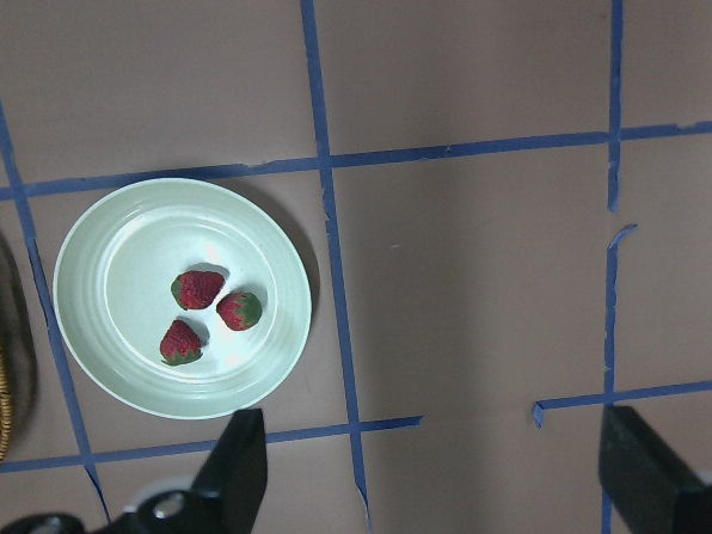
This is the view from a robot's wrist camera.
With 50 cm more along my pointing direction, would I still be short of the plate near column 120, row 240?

no

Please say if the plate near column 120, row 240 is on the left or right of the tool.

left

